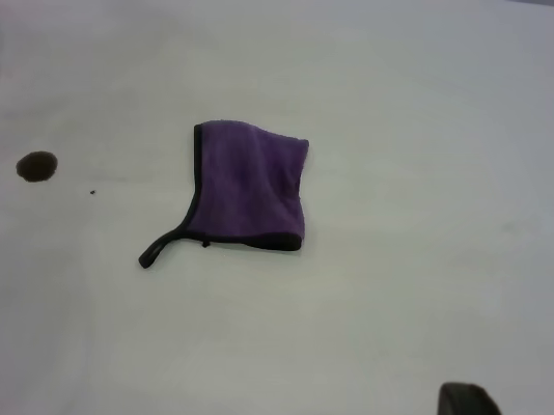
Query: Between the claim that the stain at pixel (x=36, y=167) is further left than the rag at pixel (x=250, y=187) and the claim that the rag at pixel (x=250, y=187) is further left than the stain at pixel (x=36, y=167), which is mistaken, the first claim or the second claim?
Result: the second claim
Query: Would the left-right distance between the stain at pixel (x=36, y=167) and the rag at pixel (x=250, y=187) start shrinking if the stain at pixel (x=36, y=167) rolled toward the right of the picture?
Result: yes
